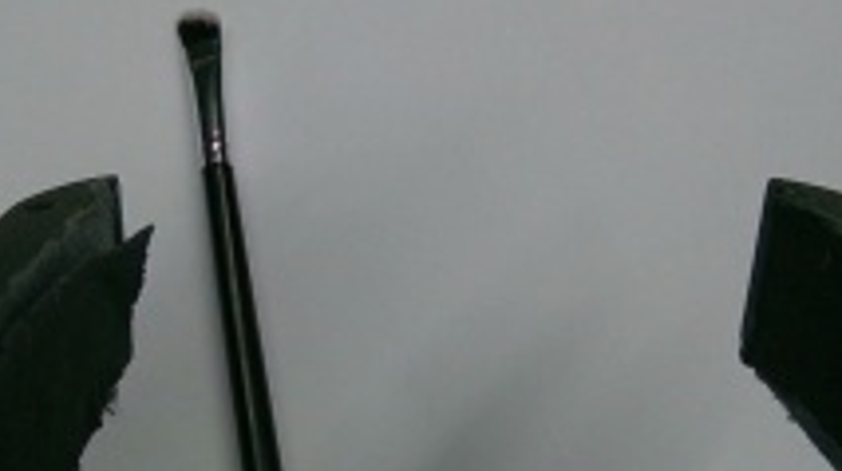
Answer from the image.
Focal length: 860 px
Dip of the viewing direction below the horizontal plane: 58 deg
